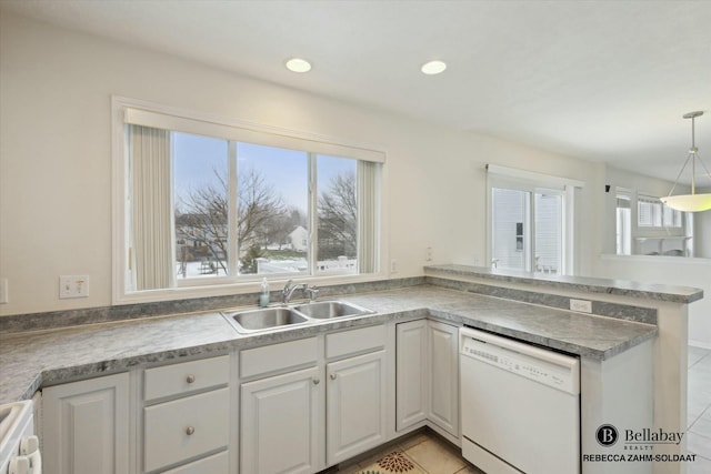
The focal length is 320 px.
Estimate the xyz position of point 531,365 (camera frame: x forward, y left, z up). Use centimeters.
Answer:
(156, -85, -62)

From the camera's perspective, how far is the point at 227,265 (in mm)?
2236

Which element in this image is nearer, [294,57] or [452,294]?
[294,57]

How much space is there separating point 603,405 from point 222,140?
2.54 metres

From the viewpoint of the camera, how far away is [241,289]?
85.9 inches

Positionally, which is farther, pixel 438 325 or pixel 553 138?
pixel 553 138

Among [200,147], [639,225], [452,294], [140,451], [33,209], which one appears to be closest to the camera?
[140,451]

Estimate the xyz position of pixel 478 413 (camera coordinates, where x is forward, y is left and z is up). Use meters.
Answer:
(1.82, -0.69, -0.99)

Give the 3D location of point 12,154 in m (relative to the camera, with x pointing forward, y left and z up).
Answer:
(1.58, 1.68, 0.40)

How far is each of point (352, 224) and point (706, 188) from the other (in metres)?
10.1

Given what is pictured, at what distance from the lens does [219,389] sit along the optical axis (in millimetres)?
1521

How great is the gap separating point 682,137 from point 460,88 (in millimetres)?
3064

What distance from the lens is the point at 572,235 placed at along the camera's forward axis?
4664 mm

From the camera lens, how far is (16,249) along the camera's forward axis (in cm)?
159

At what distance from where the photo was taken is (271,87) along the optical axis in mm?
2301

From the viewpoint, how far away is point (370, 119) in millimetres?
2768

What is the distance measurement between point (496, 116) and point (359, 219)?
1600mm

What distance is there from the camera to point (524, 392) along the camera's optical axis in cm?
158

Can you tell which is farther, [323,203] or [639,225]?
[639,225]

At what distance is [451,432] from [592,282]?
4.23 feet

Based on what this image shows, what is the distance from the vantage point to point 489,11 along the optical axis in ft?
5.12

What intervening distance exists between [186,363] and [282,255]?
112 cm

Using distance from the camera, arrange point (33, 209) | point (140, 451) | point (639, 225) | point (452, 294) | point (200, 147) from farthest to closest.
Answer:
point (639, 225), point (452, 294), point (200, 147), point (33, 209), point (140, 451)
